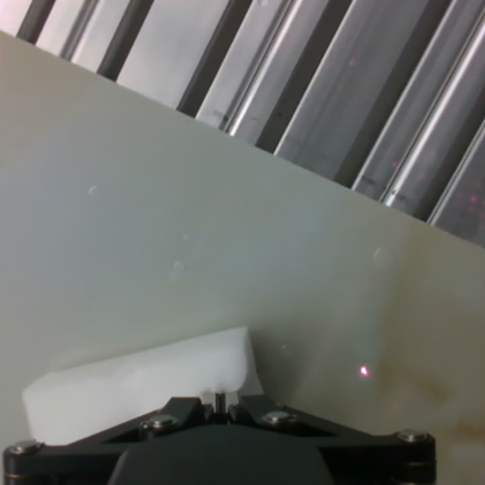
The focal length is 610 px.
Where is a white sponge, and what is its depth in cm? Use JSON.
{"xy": [89, 396], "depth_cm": 25.9}
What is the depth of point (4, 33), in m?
0.276
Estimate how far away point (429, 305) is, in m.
0.285
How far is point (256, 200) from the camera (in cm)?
28.2
